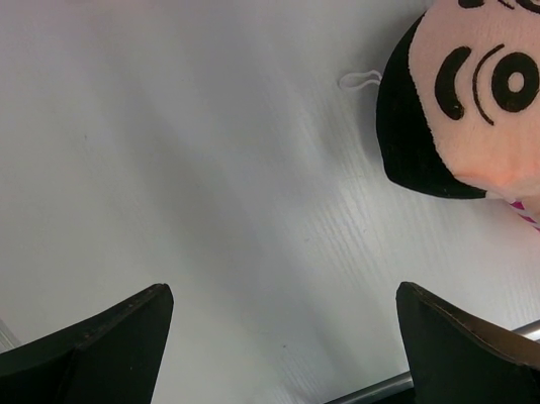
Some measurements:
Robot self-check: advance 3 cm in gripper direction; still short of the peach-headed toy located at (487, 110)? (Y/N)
Y

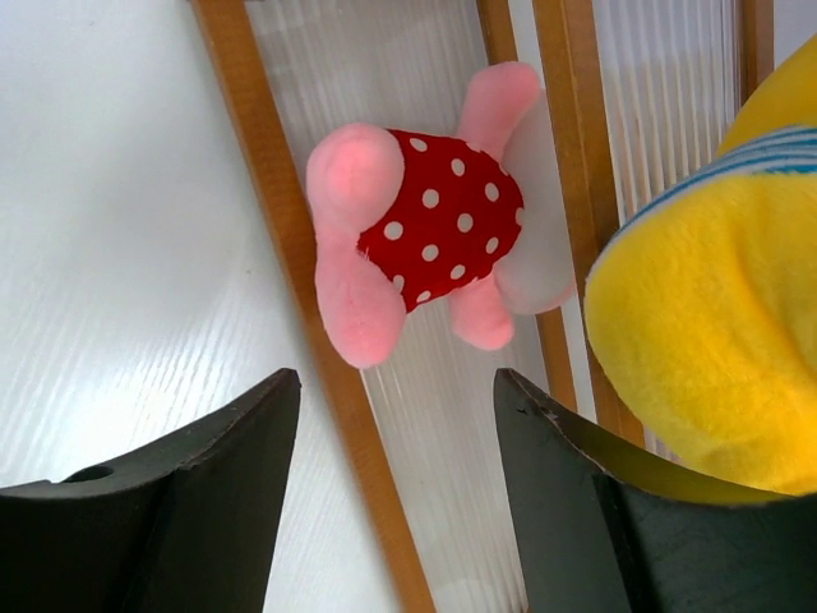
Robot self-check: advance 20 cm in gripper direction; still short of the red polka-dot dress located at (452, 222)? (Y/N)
N

